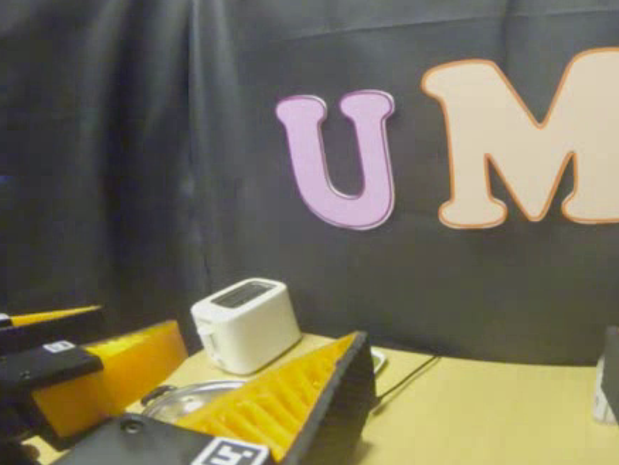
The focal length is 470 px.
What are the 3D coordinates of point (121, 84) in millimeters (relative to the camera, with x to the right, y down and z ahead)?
(-472, -349, 973)

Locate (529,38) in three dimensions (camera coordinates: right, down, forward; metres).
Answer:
(0.317, -0.330, 0.572)

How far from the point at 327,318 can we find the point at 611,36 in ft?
2.877

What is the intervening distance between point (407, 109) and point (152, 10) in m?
0.736

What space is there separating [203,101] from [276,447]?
109.9cm

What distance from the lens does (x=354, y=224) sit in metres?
0.925

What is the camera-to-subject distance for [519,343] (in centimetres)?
78.4

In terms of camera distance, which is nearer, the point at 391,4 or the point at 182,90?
the point at 391,4

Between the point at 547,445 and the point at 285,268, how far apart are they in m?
0.706

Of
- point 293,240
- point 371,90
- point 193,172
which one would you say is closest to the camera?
point 371,90

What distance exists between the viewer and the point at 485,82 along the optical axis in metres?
0.634

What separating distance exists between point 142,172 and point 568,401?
3.415 ft

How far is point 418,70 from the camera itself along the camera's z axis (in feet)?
2.340

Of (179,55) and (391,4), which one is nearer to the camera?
(391,4)

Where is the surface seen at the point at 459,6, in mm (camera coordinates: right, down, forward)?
(222, -413, 628)

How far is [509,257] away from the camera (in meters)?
0.727

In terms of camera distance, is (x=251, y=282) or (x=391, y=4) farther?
(x=251, y=282)

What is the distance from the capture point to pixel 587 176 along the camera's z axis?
1.943 ft

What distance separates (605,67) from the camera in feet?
1.680

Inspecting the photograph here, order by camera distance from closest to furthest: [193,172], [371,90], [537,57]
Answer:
[537,57], [371,90], [193,172]

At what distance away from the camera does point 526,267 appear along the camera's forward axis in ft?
2.344

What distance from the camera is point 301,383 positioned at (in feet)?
0.454

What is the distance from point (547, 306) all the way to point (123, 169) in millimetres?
952
